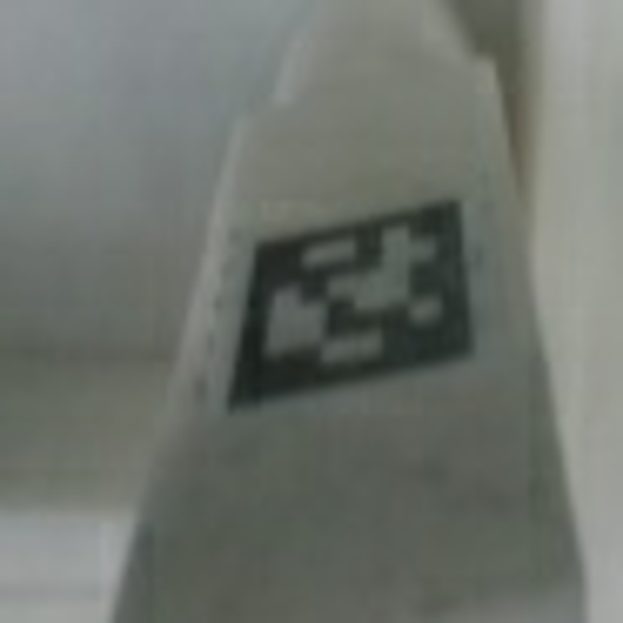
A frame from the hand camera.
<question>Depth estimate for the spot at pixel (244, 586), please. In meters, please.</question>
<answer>Around 0.071 m.</answer>
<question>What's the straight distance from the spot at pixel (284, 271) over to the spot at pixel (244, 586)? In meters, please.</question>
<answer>Around 0.031 m.</answer>
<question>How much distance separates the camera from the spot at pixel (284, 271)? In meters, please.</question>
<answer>Around 0.100 m.</answer>
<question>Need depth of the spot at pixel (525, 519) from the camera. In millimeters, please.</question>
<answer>Around 69 mm.</answer>
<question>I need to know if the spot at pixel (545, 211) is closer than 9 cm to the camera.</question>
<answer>No.</answer>
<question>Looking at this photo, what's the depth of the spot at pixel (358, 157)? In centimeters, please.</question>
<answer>Around 11.3 cm.</answer>
